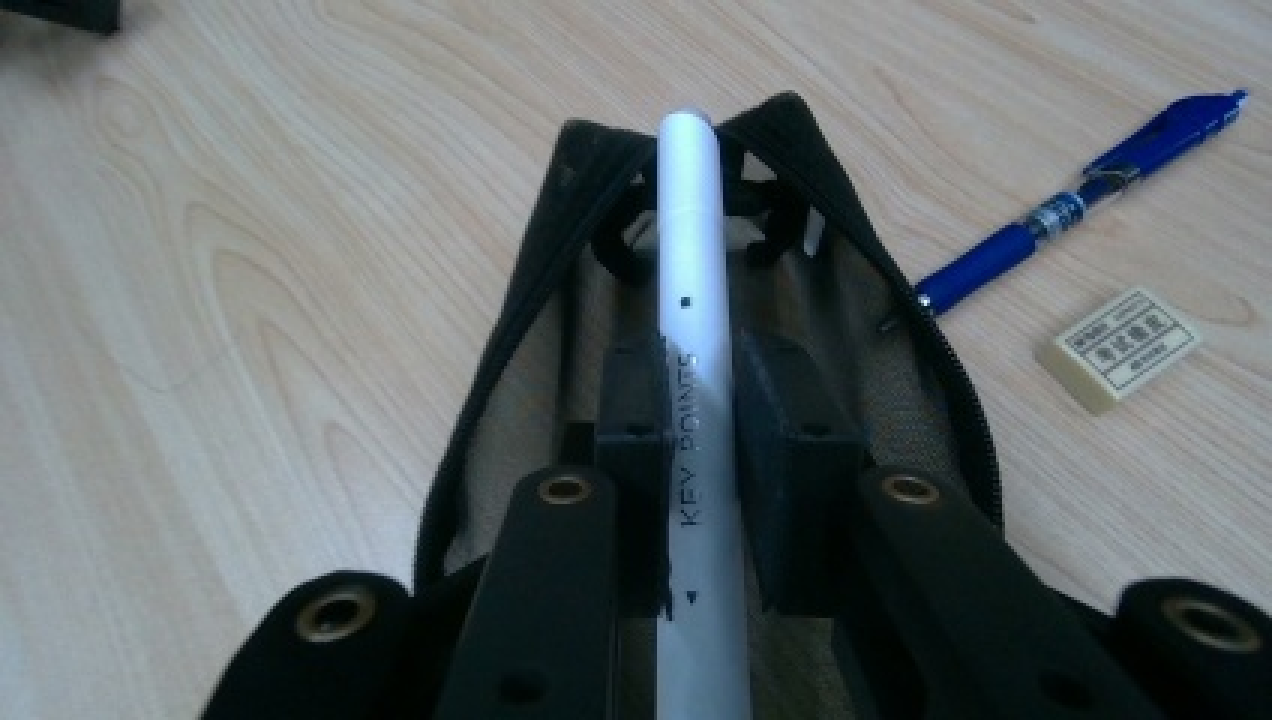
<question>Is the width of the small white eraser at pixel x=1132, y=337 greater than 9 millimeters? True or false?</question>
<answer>true</answer>
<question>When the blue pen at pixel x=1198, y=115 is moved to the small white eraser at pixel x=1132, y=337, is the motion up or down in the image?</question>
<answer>down</answer>
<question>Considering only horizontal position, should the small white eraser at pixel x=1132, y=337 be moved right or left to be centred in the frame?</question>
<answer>left</answer>
